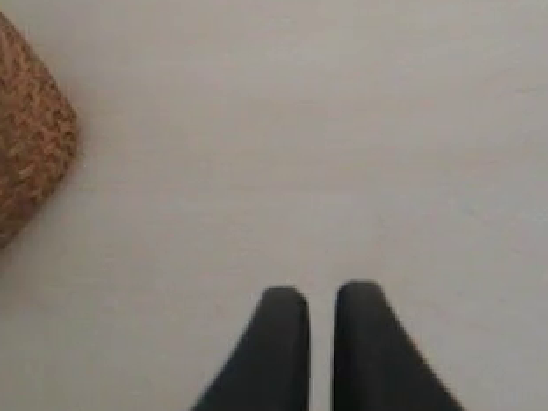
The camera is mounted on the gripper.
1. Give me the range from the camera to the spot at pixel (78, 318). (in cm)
41.2 centimetres
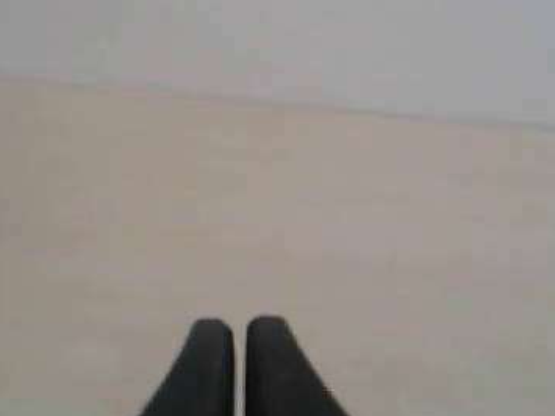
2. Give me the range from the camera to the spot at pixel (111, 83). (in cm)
72.4 centimetres
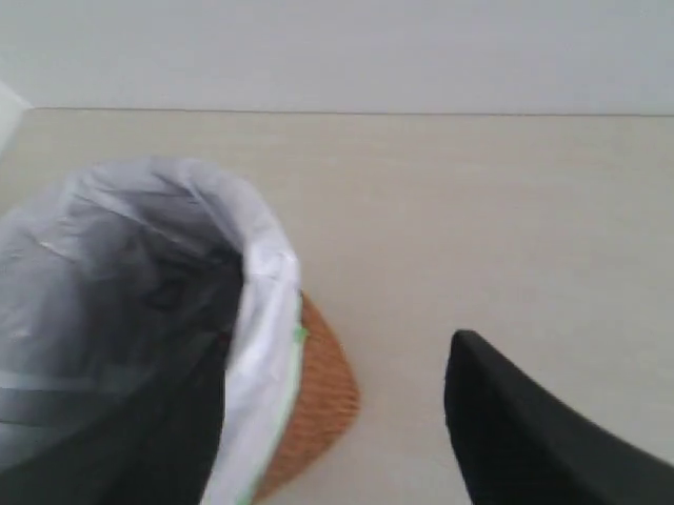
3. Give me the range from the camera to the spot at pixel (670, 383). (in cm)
38.3 centimetres
